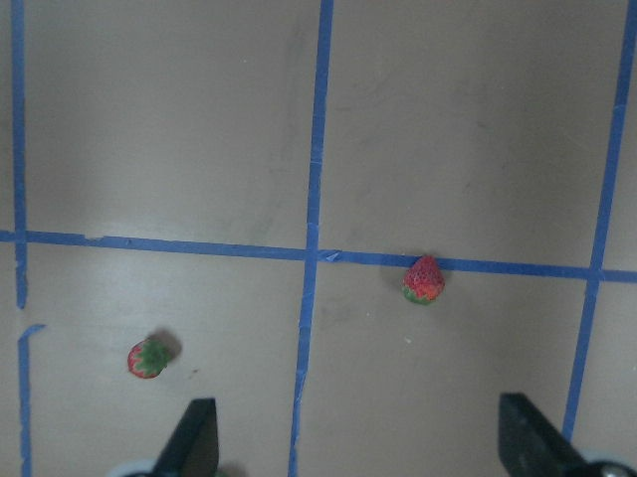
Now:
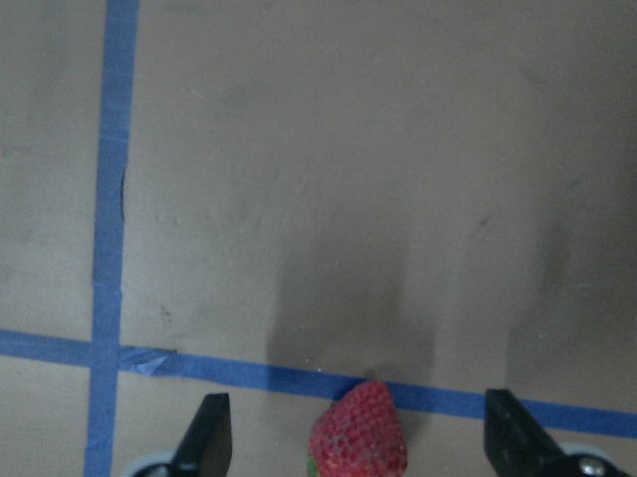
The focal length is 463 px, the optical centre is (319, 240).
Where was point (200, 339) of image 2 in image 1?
[352, 244]
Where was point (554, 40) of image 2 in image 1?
[489, 111]
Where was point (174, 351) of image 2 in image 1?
[341, 250]
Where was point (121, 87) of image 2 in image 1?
[319, 142]
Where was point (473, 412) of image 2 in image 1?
[470, 268]
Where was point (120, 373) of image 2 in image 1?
[318, 261]
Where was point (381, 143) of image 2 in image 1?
[424, 156]
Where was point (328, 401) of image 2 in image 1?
[408, 268]
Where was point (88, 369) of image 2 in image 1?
[304, 261]
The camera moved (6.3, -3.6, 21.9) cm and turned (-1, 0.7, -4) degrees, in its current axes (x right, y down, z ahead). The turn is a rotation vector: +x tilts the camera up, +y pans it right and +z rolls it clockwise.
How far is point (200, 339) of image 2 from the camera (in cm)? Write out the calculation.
In image 1: (352, 244)
Lens distortion: small
Corrected for the turn = (352, 244) rotated by (1, -0.7, 4) degrees = (346, 238)
Parallax in x = 346 - 200 = 146 px
Pixels from centre = 346 - 319 = 27 px
Depth = (focal length * move right - pixels from centre * move ahead) / parallax = (463 * 6.3 - 27 * 21.9) / 146 = (2916.9 - 591.3) / 146 = 2325.6 / 146 = 15.9 cm
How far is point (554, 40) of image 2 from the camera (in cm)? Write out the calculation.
In image 1: (489, 111)
Lens distortion: small
Corrected for the turn = (489, 111) rotated by (1, -0.7, 4) degrees = (492, 115)
Parallax in y = 115 - 40 = 75 px
Pixels from centre = 115 - 240 = -125 px
Depth = (focal length * move down - pixels from centre * move ahead) / parallax = (463 * (-3.6) - (-125) * 21.9) / 75 = (-1666.8 - (-2737.5)) / 75 = 1070.7 / 75 = 14.3 cm
